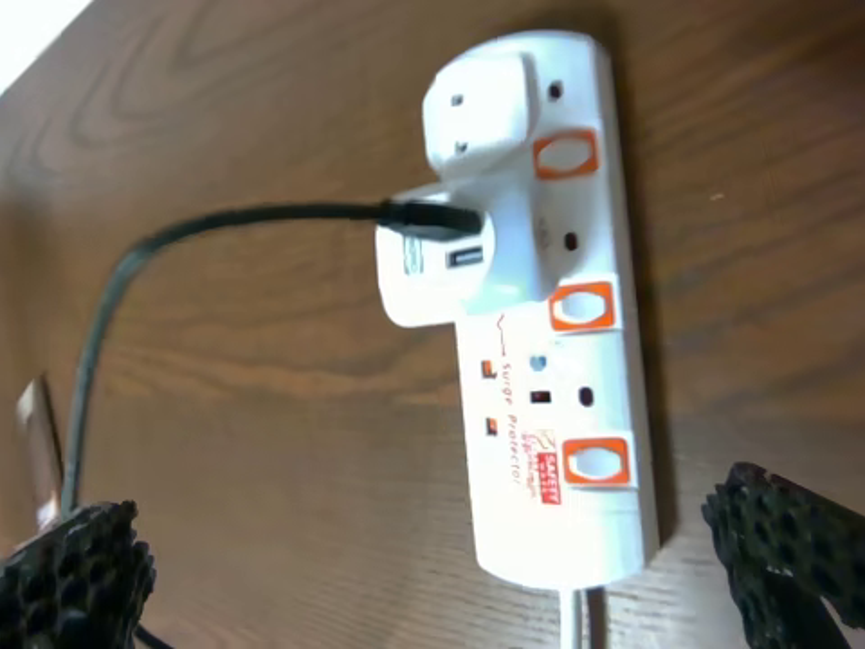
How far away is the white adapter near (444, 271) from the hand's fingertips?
11.6cm
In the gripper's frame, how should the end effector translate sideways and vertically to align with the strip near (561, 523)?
right 5.5cm; down 7.8cm
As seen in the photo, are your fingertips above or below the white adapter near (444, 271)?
below
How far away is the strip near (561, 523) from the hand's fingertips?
12.9cm
